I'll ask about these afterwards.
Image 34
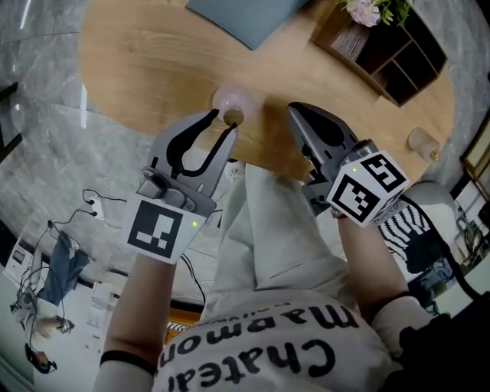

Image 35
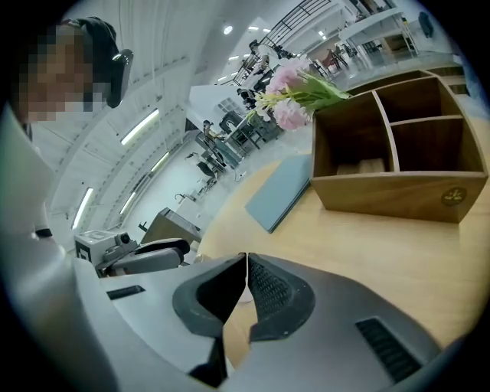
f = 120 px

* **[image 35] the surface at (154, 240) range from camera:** 111 cm.
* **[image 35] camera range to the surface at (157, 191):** 392 cm.
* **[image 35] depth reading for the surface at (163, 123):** 271 cm.
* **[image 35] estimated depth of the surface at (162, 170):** 391 cm.
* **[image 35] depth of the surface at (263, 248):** 21 cm.
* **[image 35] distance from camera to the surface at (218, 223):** 46 cm.
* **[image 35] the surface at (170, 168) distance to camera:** 401 cm.
